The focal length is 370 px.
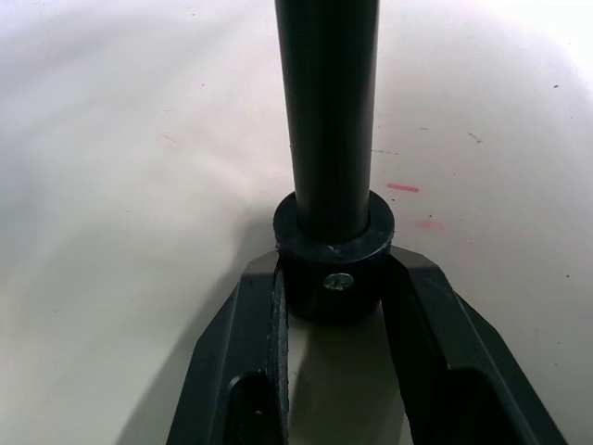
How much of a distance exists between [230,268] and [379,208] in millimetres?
50

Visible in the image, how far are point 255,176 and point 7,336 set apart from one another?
0.292ft

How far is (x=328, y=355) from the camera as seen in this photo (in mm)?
93

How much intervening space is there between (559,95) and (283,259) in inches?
7.14

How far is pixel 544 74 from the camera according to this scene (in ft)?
0.642

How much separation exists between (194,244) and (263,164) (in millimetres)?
44

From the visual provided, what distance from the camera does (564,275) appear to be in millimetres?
106

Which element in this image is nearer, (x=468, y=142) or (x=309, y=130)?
(x=309, y=130)

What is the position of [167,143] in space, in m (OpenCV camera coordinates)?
(-0.055, -0.033, 0.154)

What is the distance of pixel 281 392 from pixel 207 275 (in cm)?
5.2

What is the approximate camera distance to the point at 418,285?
0.233 ft

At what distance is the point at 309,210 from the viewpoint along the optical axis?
0.248 ft

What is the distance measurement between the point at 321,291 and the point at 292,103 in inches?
1.61

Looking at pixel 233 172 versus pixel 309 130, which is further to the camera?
pixel 233 172

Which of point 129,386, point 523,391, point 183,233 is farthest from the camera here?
point 183,233

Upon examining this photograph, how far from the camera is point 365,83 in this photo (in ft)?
0.200

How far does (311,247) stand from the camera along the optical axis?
78mm

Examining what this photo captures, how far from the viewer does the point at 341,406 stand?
8.4 centimetres

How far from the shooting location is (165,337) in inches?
3.81

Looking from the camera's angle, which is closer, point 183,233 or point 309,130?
point 309,130

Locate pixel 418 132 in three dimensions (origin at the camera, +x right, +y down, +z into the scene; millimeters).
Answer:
(53, -39, 160)

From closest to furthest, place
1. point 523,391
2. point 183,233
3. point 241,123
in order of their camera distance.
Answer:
1. point 523,391
2. point 183,233
3. point 241,123

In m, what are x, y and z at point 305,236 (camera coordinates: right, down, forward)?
(0.002, 0.003, 0.081)
